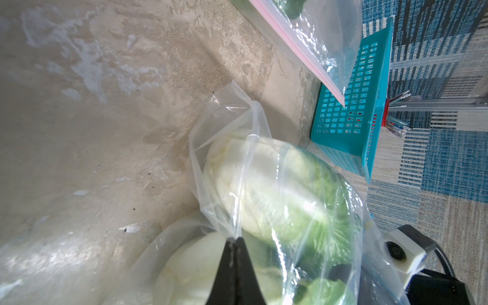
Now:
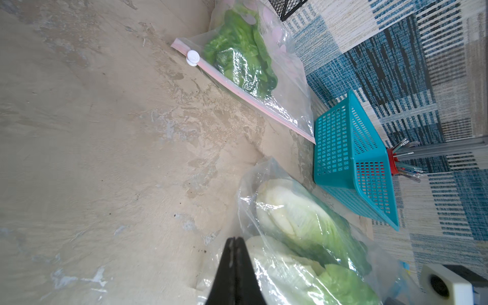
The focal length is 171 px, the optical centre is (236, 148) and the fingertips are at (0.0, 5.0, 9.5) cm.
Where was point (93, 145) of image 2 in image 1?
out of view
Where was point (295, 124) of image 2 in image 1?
[326, 70]
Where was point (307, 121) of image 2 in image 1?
[341, 67]
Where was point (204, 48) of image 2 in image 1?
out of view
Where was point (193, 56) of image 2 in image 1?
out of view
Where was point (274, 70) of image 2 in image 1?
out of view
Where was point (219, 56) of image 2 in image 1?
out of view
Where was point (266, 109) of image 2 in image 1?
[292, 40]
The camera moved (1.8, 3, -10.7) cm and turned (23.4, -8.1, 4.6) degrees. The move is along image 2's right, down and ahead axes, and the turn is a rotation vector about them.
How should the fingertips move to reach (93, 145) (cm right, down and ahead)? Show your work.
In image 1: out of view, so can't triangulate
Depth ≈ 16.8 cm
Right of the camera = (x - centre x) × depth / focal length = (93 - 236) × 16.8 / 171 = -14.0 cm
Down from the camera = (y - centre y) × depth / focal length = (145 - 148) × 16.8 / 171 = -0.3 cm
From the fingertips = (right, down, depth) - fingertips = (-14.0, -0.3, 16.8) - (0.0, 5.0, 9.5) = (-14.0, -5.3, 7.3) cm
Would closing now pinch that exact spot? no
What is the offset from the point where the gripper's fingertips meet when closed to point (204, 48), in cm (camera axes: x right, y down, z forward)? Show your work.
In image 1: out of view, so can't triangulate
Depth ≈ 21.9 cm
Right of the camera ≈ -4.0 cm
Down from the camera ≈ -12.0 cm
From the fingertips = (right, down, depth) - fingertips = (-4.0, -12.0, 21.9) - (0.0, 5.0, 9.5) = (-4.0, -17.0, 12.4) cm
Would closing now pinch that exact spot? no
